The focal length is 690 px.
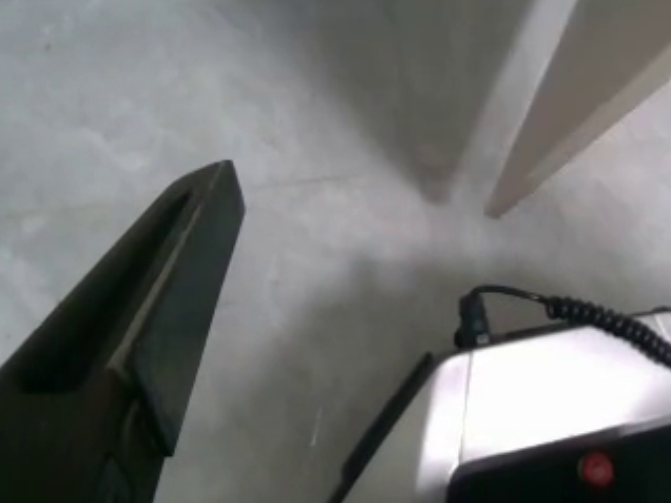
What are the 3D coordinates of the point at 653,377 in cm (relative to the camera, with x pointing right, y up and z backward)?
(27.3, -11.0, -56.0)

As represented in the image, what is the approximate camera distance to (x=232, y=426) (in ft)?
2.654

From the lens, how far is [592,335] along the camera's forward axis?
0.567 metres

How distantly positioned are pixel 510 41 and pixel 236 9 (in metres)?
0.366

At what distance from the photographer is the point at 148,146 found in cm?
85.3

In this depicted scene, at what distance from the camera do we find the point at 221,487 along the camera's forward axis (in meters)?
0.798

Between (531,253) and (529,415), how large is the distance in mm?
355

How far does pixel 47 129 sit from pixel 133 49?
13.8 centimetres

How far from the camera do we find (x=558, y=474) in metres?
0.538

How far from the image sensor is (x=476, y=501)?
0.530 metres

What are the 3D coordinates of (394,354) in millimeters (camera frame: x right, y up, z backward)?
(73, -123, -831)

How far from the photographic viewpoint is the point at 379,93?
88.4 centimetres

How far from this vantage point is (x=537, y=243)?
2.830 feet

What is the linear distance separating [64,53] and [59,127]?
0.094 meters

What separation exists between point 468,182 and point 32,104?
52.8 centimetres

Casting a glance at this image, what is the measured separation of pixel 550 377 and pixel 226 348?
0.400 meters

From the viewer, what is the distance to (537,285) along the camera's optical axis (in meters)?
0.849

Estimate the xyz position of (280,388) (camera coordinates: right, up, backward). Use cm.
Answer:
(-5.9, -15.6, -81.8)
